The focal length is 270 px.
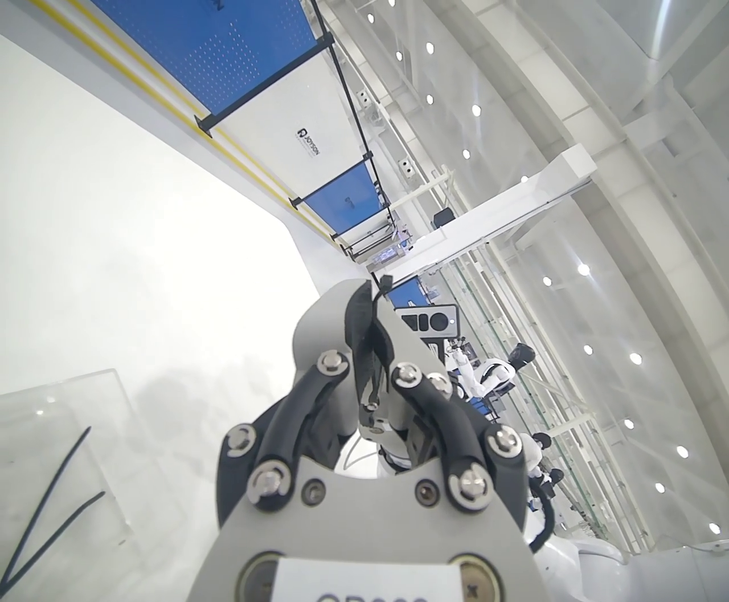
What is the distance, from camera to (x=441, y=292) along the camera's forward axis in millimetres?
6171

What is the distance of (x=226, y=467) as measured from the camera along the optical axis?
0.216ft

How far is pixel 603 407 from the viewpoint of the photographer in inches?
192.25

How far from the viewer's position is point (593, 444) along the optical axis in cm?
482.7

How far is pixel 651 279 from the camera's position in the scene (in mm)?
3425

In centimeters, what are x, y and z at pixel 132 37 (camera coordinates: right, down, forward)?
(-131.1, -143.4, 131.4)

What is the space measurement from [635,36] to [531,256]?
3530 mm

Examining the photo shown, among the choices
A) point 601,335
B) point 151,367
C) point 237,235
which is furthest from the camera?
point 601,335

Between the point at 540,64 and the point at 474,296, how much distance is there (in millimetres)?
4000

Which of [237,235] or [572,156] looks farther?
[572,156]

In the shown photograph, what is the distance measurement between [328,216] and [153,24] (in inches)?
118.91

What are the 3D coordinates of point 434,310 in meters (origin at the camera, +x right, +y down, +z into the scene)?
(0.061, 0.009, 0.264)

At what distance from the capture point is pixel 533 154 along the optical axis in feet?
13.094

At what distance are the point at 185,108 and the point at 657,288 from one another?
5.548m

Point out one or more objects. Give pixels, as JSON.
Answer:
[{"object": "clear tray", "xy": [117, 373]}, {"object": "zip tie", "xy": [386, 282]}]

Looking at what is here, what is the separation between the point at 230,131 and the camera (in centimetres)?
229.6

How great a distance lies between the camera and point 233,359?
0.294m

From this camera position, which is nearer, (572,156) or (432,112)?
(572,156)
